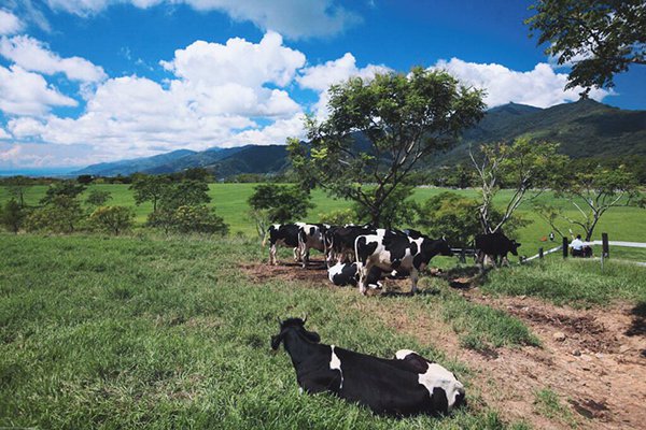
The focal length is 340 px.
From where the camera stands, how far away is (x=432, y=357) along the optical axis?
19.0 ft

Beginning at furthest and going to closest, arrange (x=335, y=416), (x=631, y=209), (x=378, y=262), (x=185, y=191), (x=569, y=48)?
(x=631, y=209) > (x=185, y=191) > (x=378, y=262) > (x=569, y=48) > (x=335, y=416)

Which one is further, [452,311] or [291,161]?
[291,161]

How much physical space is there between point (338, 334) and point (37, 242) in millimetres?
15684

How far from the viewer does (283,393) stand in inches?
149

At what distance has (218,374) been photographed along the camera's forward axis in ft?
14.2

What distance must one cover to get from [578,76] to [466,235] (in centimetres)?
3410

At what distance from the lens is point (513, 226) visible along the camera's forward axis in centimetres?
3900

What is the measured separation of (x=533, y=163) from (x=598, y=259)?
551 cm

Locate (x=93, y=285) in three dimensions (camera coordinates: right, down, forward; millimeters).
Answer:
(-6165, 1891, 9031)

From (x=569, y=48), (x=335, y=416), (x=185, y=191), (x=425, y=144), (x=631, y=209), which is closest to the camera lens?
(x=335, y=416)

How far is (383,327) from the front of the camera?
6.99 metres

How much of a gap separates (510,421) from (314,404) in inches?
107

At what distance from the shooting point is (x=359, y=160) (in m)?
15.2

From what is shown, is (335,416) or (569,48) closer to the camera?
(335,416)

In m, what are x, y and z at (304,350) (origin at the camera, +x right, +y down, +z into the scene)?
(-0.26, 1.87, 4.62)

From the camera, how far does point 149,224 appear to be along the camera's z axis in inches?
2025

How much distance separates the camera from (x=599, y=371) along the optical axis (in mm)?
5949

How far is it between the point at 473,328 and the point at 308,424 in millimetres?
5073

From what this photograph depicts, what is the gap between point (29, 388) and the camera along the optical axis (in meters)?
3.65

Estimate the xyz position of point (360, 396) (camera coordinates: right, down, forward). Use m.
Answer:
(0.44, 2.16, 4.01)

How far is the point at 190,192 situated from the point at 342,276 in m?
57.8

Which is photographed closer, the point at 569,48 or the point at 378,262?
the point at 569,48
